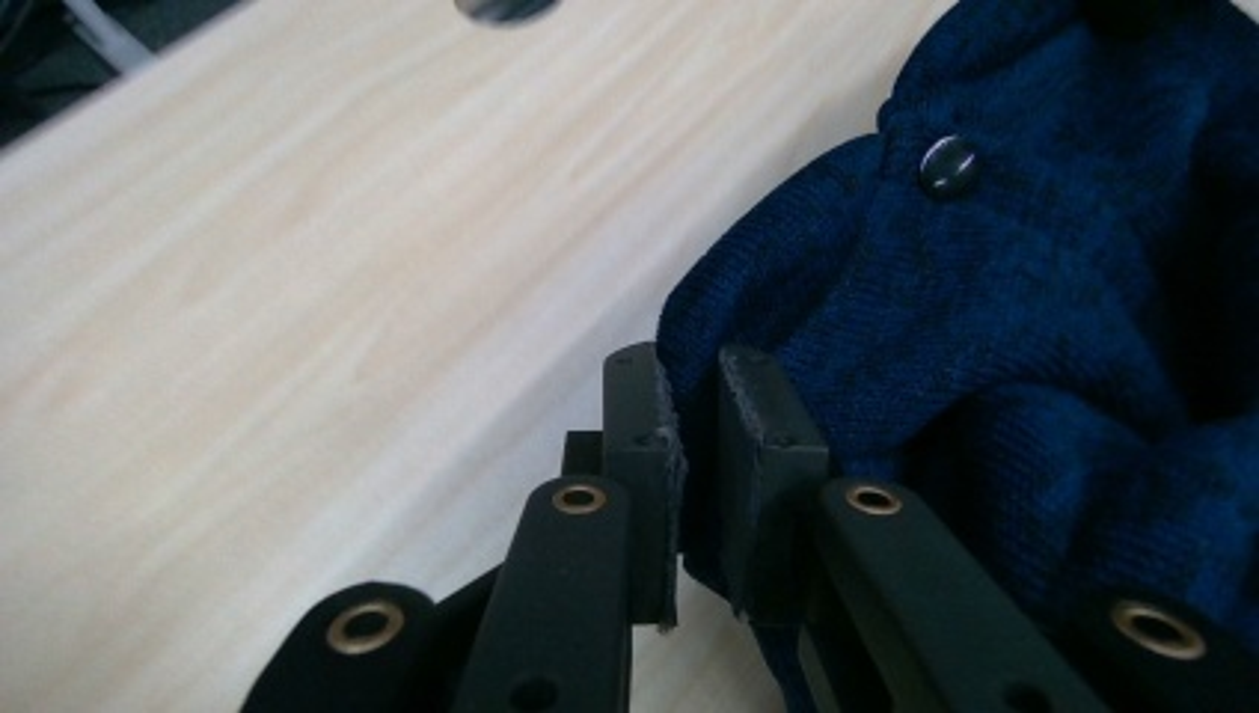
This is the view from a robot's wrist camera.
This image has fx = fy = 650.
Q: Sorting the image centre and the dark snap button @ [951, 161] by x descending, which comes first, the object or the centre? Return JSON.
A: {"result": "the object"}
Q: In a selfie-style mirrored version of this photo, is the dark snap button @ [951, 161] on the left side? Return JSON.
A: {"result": "yes"}
